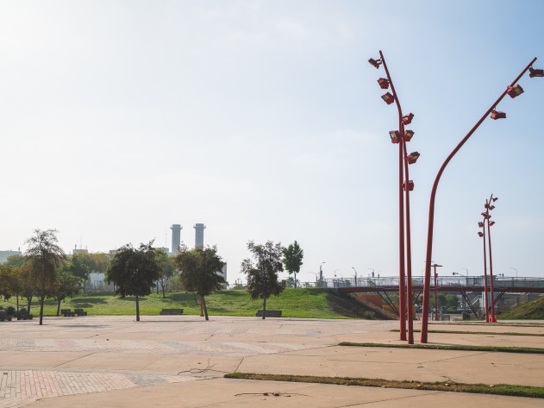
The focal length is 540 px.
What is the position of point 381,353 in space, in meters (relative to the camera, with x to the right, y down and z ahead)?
(3.17, 4.32, 15.63)

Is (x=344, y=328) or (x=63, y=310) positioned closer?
(x=344, y=328)

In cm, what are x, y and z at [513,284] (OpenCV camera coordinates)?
(3185, 1059, 7127)

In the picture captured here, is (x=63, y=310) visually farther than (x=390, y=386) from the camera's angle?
Yes

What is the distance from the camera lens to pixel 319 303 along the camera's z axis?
6713 cm

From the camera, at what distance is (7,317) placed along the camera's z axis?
4473cm

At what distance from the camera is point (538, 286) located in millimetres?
70715

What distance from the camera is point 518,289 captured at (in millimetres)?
66399

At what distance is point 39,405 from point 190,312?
51198mm

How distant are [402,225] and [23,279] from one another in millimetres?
33978

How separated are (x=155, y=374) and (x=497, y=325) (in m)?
26.9

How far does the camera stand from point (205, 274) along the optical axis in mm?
42151

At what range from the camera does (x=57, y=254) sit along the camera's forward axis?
126 feet

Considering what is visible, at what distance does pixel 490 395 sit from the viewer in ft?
30.2

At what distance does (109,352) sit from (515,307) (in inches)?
2162

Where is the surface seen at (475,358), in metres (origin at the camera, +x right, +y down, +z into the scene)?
(5.38, 4.09, 14.29)

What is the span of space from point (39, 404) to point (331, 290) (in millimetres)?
71965

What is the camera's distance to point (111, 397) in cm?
927

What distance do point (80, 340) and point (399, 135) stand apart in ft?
46.5

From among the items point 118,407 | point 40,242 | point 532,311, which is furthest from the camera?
point 532,311

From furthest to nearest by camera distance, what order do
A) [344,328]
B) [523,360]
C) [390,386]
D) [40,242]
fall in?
1. [40,242]
2. [344,328]
3. [523,360]
4. [390,386]

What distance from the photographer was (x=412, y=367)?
12643mm

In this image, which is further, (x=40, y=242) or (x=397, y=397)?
(x=40, y=242)
